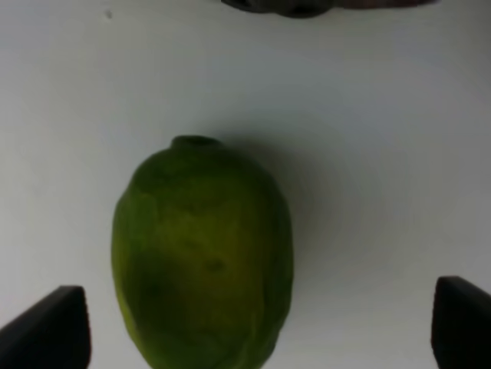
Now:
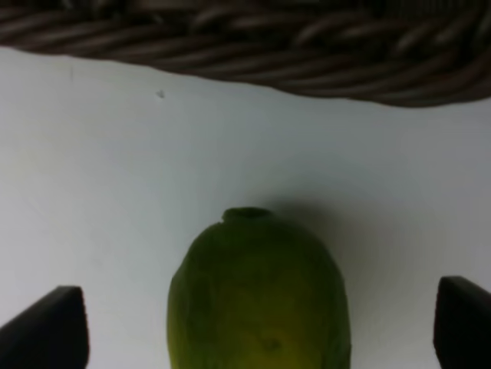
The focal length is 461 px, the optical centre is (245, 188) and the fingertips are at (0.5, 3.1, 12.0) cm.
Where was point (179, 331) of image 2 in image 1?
[123, 251]
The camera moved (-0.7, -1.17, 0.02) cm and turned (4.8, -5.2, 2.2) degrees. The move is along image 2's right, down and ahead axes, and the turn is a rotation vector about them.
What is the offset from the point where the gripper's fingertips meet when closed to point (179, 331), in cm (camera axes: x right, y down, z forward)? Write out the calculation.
Match in image 1: (123, 251)
Lens distortion: small
With the camera's turn undone = (123, 251) rotated by (-4.8, 5.2, -2.2) degrees = (169, 293)
Shift in y = 293 - 331 = -38 px
Pixels from centre = 293 - 188 = 105 px
Depth = (focal length · move down - pixels from centre · move ahead) / shift = (461 · (-1.17) - 105 · 0.02) / (-38) = (-539.37 - 2.1) / (-38) = -541.47 / (-38) = 14.2 cm
Right of the camera = (x - centre x) · depth / focal length = (179 - 245) · 14.2 / 461 = -2.0 cm
Down from the camera = (y - centre y) · depth / focal length = (331 - 188) · 14.2 / 461 = 4.4 cm
Offset = (right, down, depth) - fingertips = (-2.0, 4.4, 14.2) - (0.5, 3.1, 12.0) = (-2.5, 1.3, 2.2) cm
Between the fingers? no
